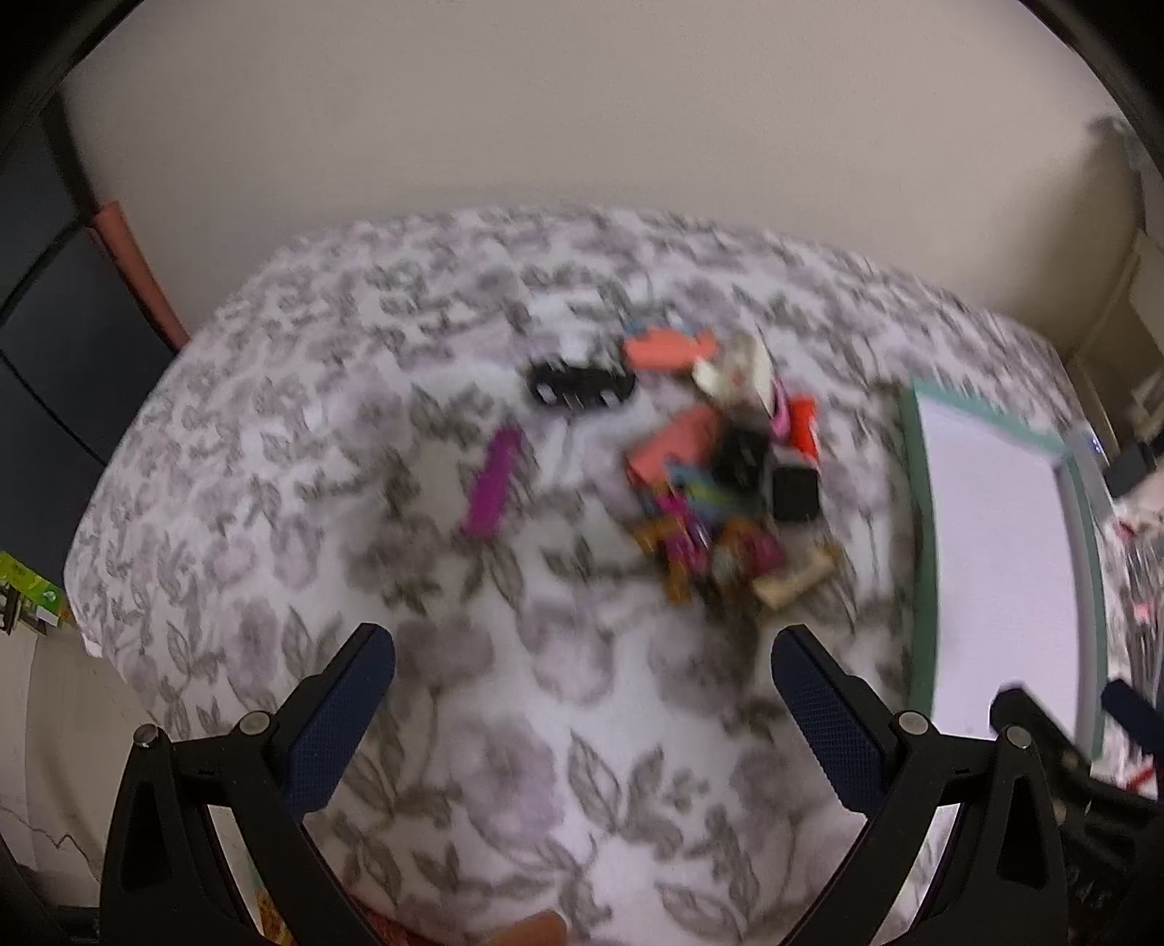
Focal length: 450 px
Q: Can you tell how far the purple lighter at (491, 490) is from the camera?
a. 27.9 centimetres
b. 82.4 centimetres
c. 40.0 centimetres
d. 57.4 centimetres
A: a.
Q: Which is further into the scene, the floral blanket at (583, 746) or the black toy car at (555, 382)?
a. the black toy car
b. the floral blanket
A: a.
Q: How much length does the black toy car at (555, 382) have?
a. 4.8 centimetres
b. 7.4 centimetres
A: b.
